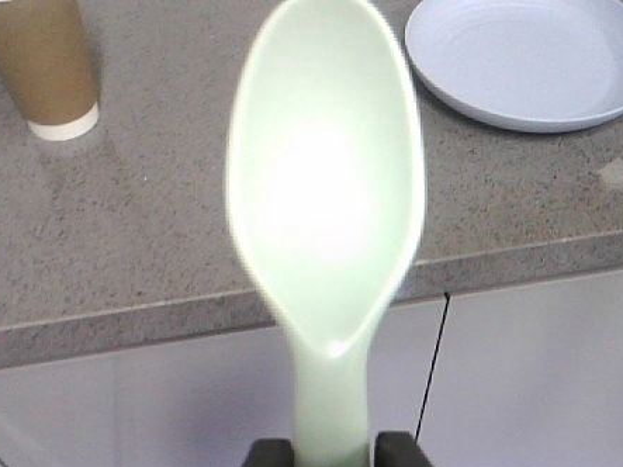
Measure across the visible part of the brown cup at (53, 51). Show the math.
Real size ≈ 6.9 cm
Opposite edges: (2, 77), (85, 36)
Size in pixels = √((85 − 2)² + (77 − 36)²) = 93 px
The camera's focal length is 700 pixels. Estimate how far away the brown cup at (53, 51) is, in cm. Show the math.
Distance = focal length × real size ÷ size in pixels = 700 × 6.9 ÷ 93 = 51.9 cm
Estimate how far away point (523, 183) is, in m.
0.55
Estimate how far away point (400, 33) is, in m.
0.66
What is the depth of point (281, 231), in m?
0.12
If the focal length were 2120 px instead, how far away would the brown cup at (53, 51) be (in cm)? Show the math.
Distance = focal length × real size ÷ size in pixels = 2120 × 6.9 ÷ 93 = 157.3 cm
